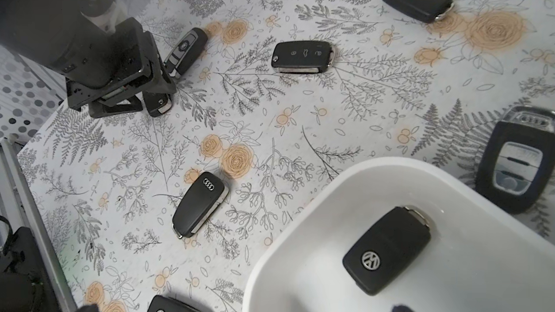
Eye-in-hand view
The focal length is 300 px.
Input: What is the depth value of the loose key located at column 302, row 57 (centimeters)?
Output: Maybe 32.2 cm.
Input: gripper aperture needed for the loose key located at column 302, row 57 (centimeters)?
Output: 3.5 cm wide.
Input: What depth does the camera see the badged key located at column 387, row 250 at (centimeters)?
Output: The camera is 21.8 cm from the badged key located at column 387, row 250.
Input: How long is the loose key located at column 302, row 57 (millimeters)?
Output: Probably 66 mm.
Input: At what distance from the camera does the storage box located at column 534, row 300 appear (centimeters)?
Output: 18.6 cm or so.
